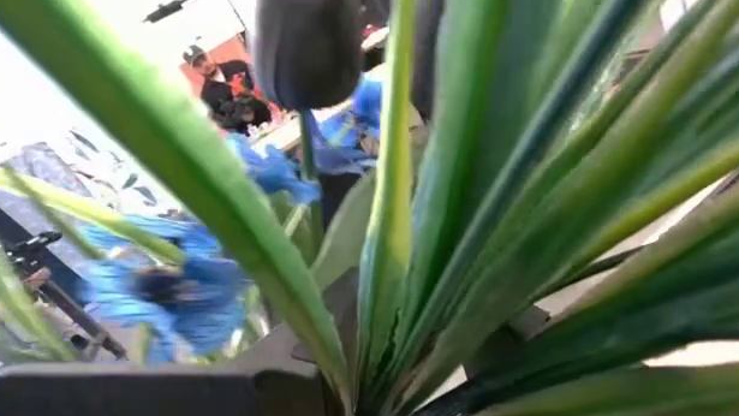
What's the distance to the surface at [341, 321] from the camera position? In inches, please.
2.9 in
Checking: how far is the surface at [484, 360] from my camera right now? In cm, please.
7.9 cm
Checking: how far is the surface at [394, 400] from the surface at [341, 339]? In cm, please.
2.5 cm
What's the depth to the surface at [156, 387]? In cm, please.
3.5 cm
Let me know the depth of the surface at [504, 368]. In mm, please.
71 mm
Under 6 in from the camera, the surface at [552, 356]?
Yes
